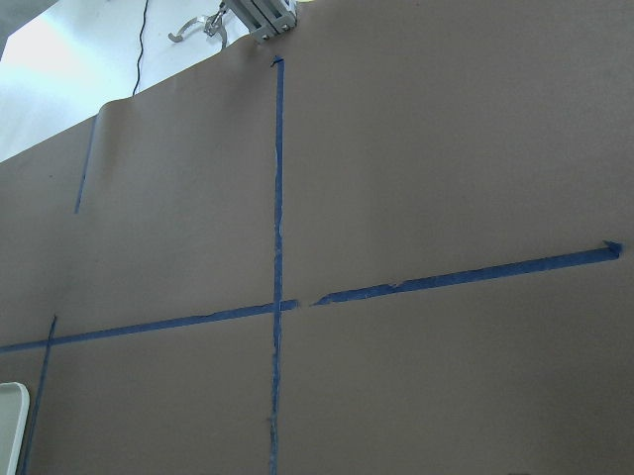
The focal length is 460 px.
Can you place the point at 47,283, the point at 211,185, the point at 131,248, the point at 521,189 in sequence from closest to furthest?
the point at 521,189
the point at 211,185
the point at 131,248
the point at 47,283

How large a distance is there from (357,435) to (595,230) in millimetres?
254

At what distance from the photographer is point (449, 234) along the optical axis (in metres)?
0.41

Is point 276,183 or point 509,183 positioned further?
point 276,183

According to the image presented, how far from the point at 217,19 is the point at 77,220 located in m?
0.46

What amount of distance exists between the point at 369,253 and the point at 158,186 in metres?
0.35

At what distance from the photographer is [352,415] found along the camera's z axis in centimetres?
39.9

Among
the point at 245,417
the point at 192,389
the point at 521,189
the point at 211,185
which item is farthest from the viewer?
the point at 211,185

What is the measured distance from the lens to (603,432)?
30.7cm

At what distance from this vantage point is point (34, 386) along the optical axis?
64.5cm

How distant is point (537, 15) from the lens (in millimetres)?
436

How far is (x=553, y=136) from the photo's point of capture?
1.280 feet

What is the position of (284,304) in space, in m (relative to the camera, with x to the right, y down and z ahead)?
(-0.035, 0.071, 0.473)

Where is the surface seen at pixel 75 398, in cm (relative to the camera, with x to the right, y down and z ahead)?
(-31.3, 21.0, 59.1)

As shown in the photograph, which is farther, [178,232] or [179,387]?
[178,232]

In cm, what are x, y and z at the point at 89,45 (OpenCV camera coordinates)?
(-57.9, -48.5, 115.8)

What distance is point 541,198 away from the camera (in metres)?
0.38

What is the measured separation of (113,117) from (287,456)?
629 mm

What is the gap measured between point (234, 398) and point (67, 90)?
3.279ft

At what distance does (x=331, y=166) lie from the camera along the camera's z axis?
1.649 feet

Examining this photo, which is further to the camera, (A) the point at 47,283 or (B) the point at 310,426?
(A) the point at 47,283

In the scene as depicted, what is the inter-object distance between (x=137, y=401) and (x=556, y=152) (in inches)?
20.11

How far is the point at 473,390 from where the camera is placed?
35.7 cm
